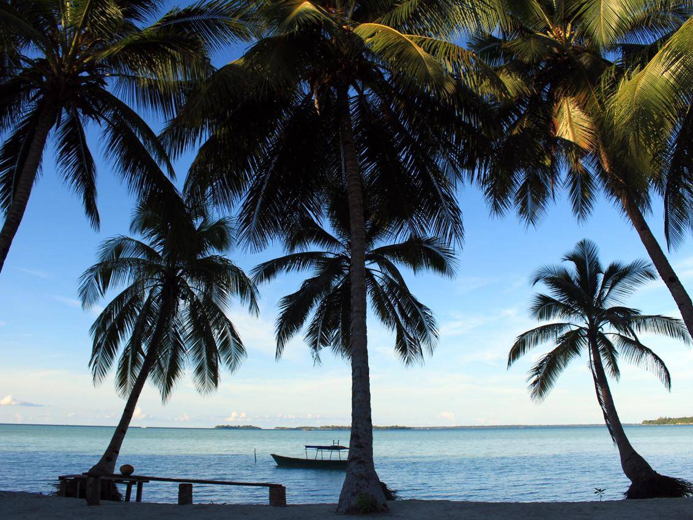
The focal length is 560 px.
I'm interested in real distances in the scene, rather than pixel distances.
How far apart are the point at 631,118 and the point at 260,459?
202ft

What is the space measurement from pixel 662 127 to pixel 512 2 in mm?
4658

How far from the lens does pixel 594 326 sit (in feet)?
64.6

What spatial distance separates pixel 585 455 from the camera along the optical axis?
2364 inches

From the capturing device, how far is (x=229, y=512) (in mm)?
9948

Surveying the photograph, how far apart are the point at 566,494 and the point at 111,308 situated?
71.5 ft

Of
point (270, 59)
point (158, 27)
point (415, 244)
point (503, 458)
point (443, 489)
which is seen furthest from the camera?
point (503, 458)

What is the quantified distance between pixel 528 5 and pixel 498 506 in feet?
31.9

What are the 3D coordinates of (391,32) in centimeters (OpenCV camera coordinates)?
(72, -364, 894)

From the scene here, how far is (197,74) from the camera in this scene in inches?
438

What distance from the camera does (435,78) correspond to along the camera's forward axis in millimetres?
8498

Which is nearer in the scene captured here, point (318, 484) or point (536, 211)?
point (536, 211)

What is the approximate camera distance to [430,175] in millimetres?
12715

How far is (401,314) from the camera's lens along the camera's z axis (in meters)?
18.4

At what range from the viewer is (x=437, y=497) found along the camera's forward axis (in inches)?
1044

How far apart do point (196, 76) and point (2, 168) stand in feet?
16.2

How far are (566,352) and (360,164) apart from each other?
1217 cm

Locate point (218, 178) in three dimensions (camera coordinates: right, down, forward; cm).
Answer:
(-272, -172, 1186)

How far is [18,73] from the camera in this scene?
420 inches

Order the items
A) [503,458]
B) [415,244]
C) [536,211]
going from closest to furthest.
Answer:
[536,211] < [415,244] < [503,458]

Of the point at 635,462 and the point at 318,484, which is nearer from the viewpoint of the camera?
the point at 635,462

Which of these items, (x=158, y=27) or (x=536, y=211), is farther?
(x=536, y=211)

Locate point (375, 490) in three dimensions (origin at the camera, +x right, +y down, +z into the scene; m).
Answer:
(0.46, 3.72, 9.04)
